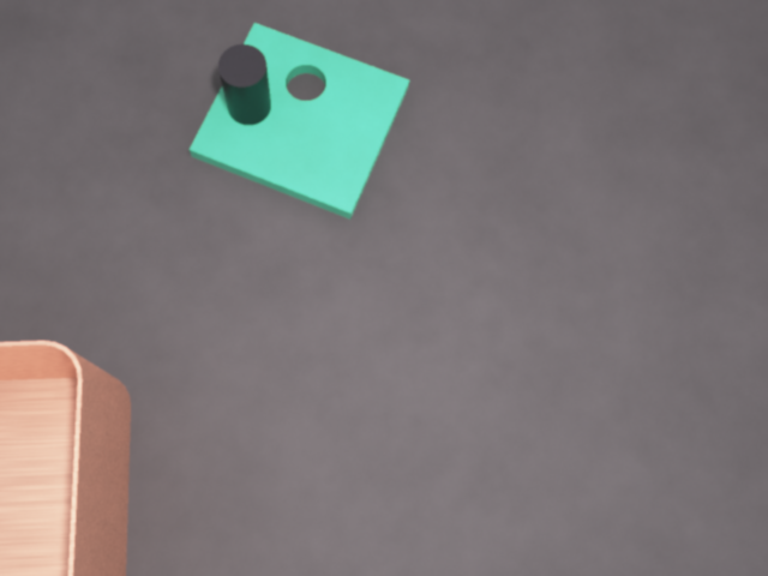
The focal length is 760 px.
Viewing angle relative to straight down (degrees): 17
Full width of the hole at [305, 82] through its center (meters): 0.033
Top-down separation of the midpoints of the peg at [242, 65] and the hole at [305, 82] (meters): 0.049
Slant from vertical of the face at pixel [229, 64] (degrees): 90
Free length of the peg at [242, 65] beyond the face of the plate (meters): 0.057
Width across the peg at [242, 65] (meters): 0.035
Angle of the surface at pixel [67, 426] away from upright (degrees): 90
